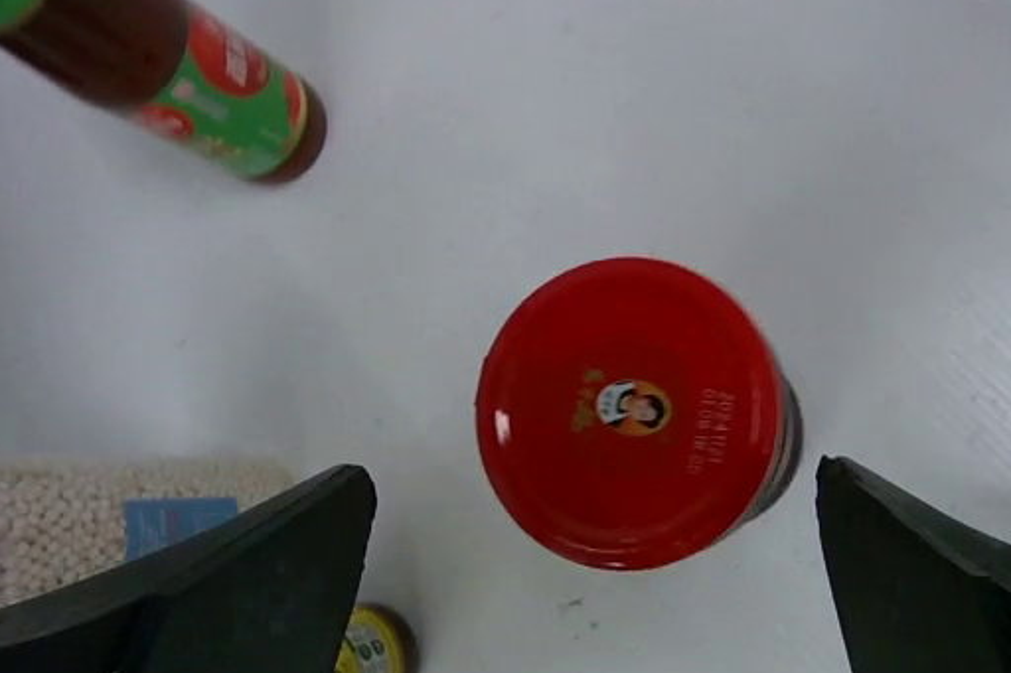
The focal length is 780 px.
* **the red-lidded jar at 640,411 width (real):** 0.063 m
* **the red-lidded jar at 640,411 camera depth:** 0.158 m
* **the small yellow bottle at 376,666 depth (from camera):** 0.283 m
